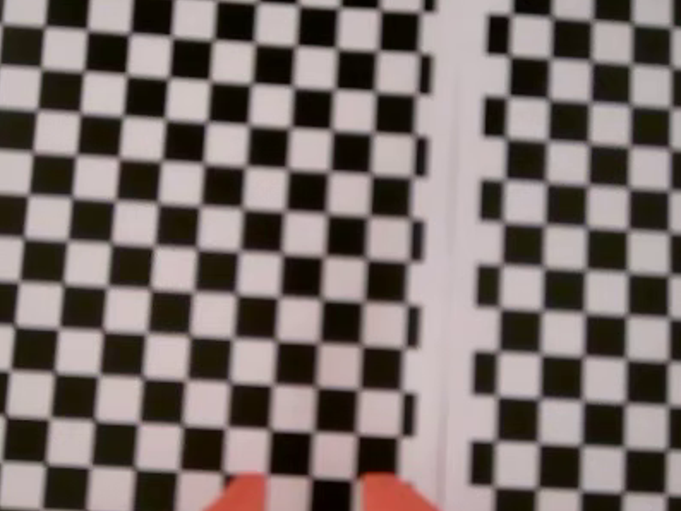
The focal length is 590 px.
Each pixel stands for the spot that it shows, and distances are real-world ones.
<question>dist the spot at <614, 247> to the spot at <491, 19>?</question>
<answer>approximately 4.1 cm</answer>
<question>depth from camera for the spot at <162, 290></question>
<answer>approximately 9.1 cm</answer>
<question>Would you say the spot at <175, 331> lies more than 4.5 cm from where the camera is? Yes or no?</question>
<answer>yes</answer>
